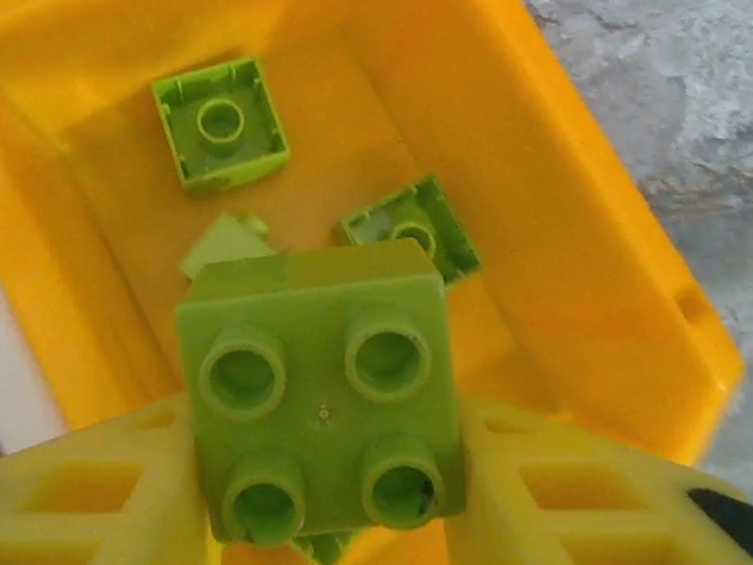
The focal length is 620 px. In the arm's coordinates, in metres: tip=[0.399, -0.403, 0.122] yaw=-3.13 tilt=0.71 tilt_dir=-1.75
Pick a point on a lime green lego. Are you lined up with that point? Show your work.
Lime green lego: at (323, 391)
Spot straight below the gripper: (332, 428)
Error right in the image ≈ -0.005 m
Error up in the image ≈ 0.007 m
Image right, in the arm's axes = (cos(yaw), sin(yaw)) = (cos(-3.13), sin(-3.13)) = (-1.000, -0.012)
Image up, in the arm's axes = (-sin(yaw), cos(yaw)) = (0.012, -1.000)
Move = error right * image right + error up * image up = -0.005 * (-1.000, -0.012) + 0.007 * (0.012, -1.000) = (0.005, -0.007) m
Goal = tip + move = (0.399, -0.403) + (0.005, -0.007) = (0.404, -0.410) m
Length of the move = sqrt(0.005^2 + (-0.007)^2) = 0.009 m
Lined up (within 0.02 m)? 0.009 < 0.02, so yes
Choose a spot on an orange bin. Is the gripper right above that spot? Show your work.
Orange bin: at (553, 181)
Spot straight below the gripper: (332, 428)
Error right in the image ≈ 0.056 m
Error up in the image ≈ 0.049 m
Image right, in the arm's axes = (cos(yaw), sin(yaw)) = (cos(-3.13), sin(-3.13)) = (-1.000, -0.012)
Image up, in the arm's axes = (-sin(yaw), cos(yaw)) = (0.012, -1.000)
Move = error right * image right + error up * image up = 0.056 * (-1.000, -0.012) + 0.049 * (0.012, -1.000) = (-0.055, -0.050) m
Goal = tip + move = (0.399, -0.403) + (-0.055, -0.050) = (0.344, -0.453) m
Length of the move = sqrt((-0.055)^2 + (-0.050)^2) = 0.074 m
Lined up (within 0.02 m)? 0.074 >= 0.02, so no
